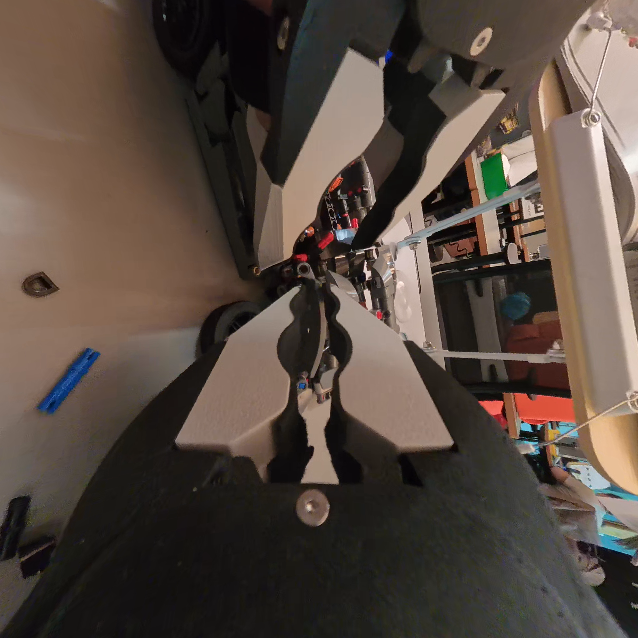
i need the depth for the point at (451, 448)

6.4 centimeters

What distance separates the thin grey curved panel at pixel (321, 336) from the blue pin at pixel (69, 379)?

10.2 centimeters

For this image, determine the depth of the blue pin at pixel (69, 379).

10.0 centimeters

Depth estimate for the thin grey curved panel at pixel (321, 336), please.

14.4 centimeters

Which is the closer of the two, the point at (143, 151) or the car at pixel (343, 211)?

The point at (143, 151)

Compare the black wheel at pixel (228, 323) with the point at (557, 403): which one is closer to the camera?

The black wheel at pixel (228, 323)

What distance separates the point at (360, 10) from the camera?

6.0 centimeters

